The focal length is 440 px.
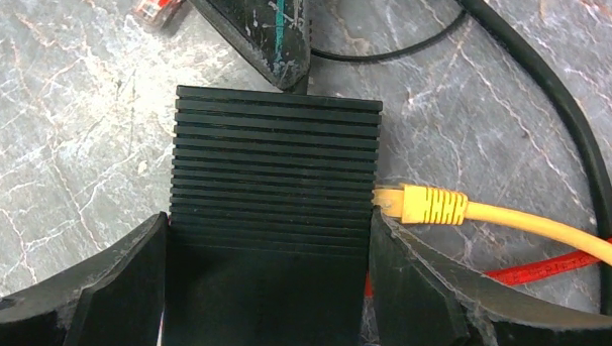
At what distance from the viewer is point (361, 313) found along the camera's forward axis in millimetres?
143

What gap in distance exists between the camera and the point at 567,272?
16.6 cm

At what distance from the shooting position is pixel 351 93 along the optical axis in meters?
0.166

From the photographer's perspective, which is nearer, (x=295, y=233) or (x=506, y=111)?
(x=295, y=233)

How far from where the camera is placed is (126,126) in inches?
6.70

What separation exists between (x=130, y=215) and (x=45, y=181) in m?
0.039

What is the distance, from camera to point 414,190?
5.96 inches

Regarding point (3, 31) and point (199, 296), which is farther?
point (3, 31)

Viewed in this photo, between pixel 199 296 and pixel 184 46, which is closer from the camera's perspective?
pixel 199 296

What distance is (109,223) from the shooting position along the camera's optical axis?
0.172 meters

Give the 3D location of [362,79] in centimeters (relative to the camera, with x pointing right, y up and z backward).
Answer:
(2.1, 3.5, -16.6)

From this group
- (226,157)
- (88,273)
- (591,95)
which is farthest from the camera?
(591,95)

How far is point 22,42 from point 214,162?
0.106m

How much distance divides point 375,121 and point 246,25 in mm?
49

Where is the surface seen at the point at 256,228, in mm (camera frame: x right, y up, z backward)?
(-16, -18, -140)

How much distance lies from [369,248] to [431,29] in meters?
0.084

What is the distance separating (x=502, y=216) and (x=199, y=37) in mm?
129

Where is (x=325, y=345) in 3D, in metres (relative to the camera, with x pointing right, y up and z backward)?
(0.006, -0.057, -0.143)

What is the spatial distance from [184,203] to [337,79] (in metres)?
0.074

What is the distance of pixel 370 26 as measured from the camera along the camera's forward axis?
0.165 m

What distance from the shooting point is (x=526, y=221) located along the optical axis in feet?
0.504

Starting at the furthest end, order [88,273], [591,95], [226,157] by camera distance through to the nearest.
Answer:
[591,95], [226,157], [88,273]

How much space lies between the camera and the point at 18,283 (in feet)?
0.573
